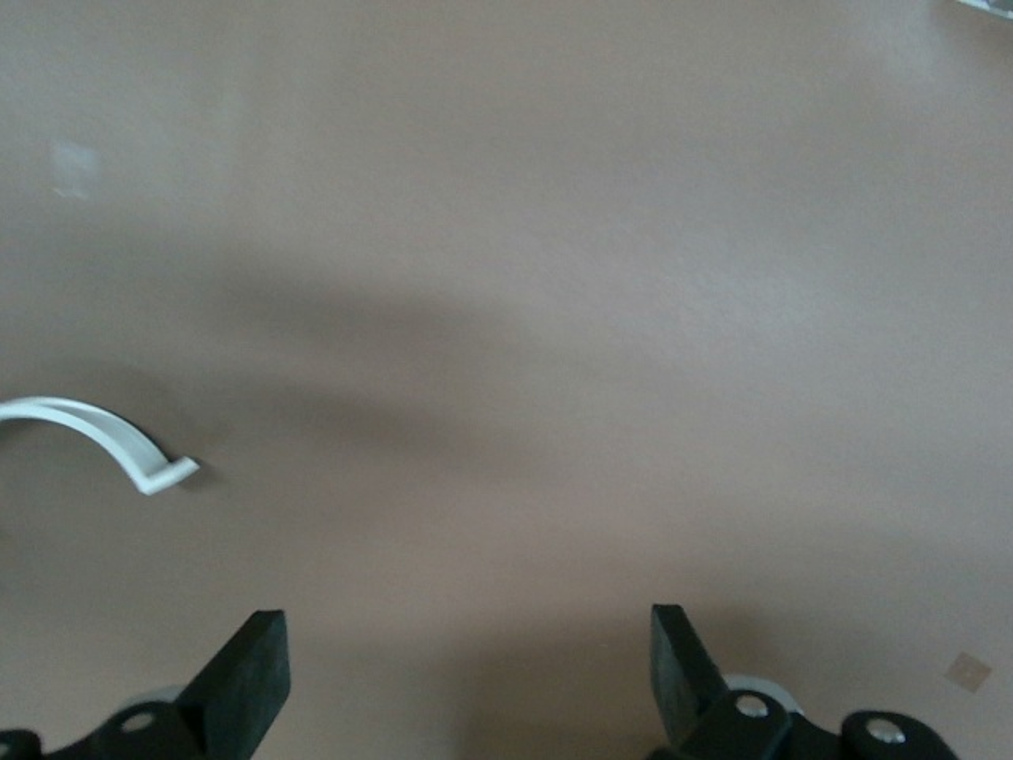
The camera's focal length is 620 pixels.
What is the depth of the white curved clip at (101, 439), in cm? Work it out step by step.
Physical size ≈ 11.6 cm
Endpoints: (19, 398), (183, 480)
Size in pixels = √((183 - 19)² + (480 - 398)²) = 183 px
Distance from the camera = focal length × physical size / size in pixels = 620 × 11.6 / 183 = 39.3 cm
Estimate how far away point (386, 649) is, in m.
0.43
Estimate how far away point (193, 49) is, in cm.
35.6
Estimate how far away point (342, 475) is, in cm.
40.4
